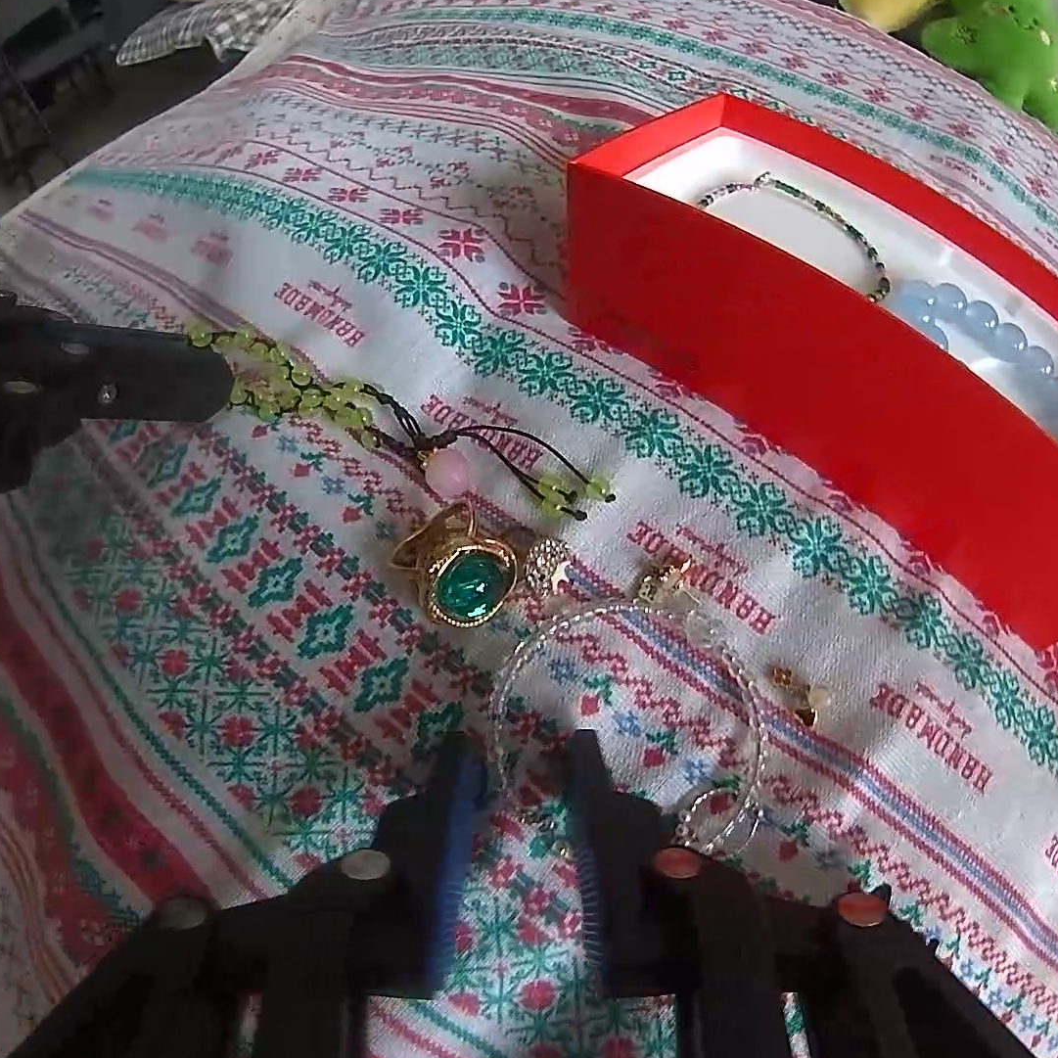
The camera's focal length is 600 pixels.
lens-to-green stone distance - 0.13 meters
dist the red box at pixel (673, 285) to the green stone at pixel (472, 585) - 0.09 meters
